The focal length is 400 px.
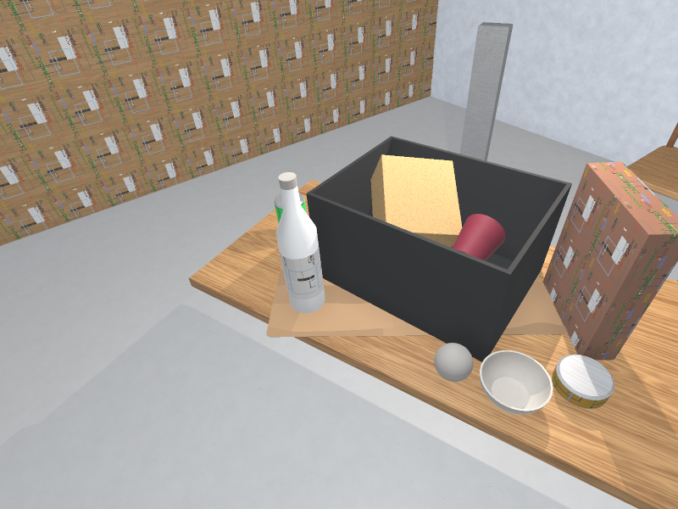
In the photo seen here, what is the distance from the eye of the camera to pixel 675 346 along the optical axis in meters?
0.73

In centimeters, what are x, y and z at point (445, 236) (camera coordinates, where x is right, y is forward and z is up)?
(20.0, 76.0, 3.4)

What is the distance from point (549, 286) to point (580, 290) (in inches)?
4.79

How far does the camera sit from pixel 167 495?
1324 millimetres

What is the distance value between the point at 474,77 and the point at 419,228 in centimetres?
159.9

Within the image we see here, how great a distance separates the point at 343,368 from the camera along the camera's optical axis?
1645mm

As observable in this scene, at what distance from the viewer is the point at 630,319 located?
2.113 feet

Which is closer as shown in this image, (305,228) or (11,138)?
(305,228)

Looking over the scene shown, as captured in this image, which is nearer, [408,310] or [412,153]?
[408,310]

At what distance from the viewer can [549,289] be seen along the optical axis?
83.7 centimetres

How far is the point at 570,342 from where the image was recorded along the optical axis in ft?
2.46

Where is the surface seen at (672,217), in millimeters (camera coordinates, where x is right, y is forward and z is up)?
(462, 559, 51)

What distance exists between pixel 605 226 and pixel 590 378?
24.5 cm

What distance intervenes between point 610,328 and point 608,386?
0.300ft

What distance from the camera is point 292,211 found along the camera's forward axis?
0.70 metres

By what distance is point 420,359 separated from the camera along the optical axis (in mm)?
741

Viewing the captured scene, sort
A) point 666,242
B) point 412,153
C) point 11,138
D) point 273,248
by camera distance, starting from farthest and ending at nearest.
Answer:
point 11,138 → point 273,248 → point 412,153 → point 666,242
